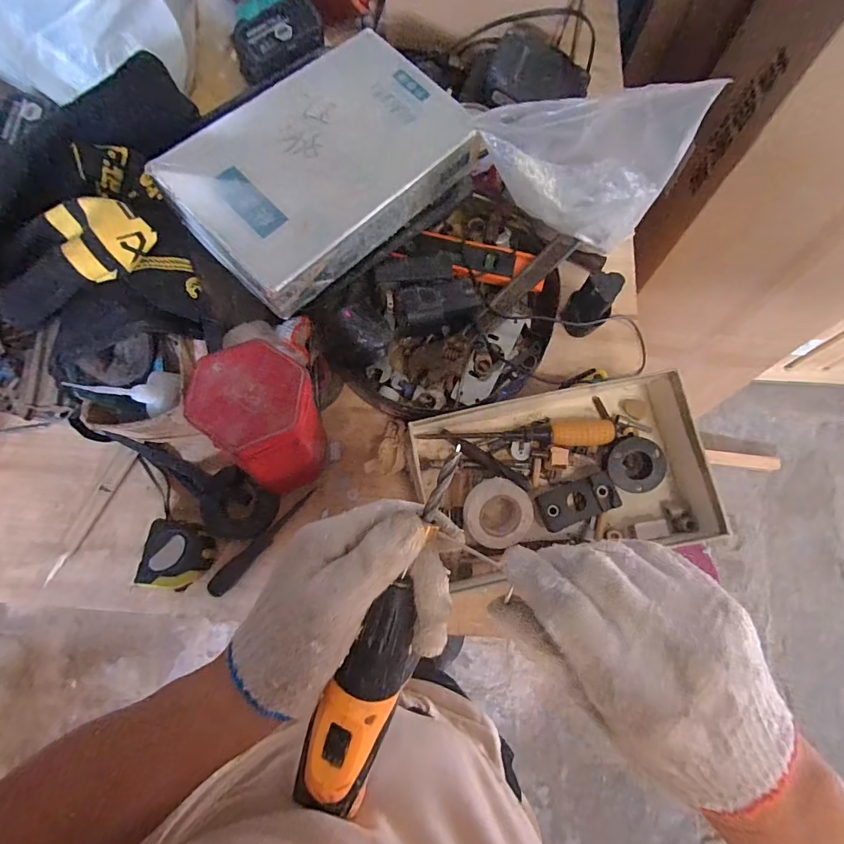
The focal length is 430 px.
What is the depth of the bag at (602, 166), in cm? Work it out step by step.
Endpoints: (474, 116), (731, 80)
Actual size ≈ 24.5 cm
Size in pixels = √((731 - 474)² + (116 - 80)²) = 260 px
Depth = focal length × actual size / size in pixels = 430 × 24.5 / 260 = 40.5 cm
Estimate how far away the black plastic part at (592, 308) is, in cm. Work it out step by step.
Endpoints: (620, 273), (566, 332)
Actual size ≈ 9.1 cm
Size in pixels = √((620 - 566)² + (332 - 273)²) = 80 px
Depth = focal length × actual size / size in pixels = 430 × 9.1 / 80 = 48.9 cm
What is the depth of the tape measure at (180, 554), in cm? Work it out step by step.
Endpoints: (186, 521), (168, 590)
Actual size ≈ 7.4 cm
Size in pixels = √((186 - 168)² + (590 - 521)²) = 71 px
Depth = focal length × actual size / size in pixels = 430 × 7.4 / 71 = 44.8 cm
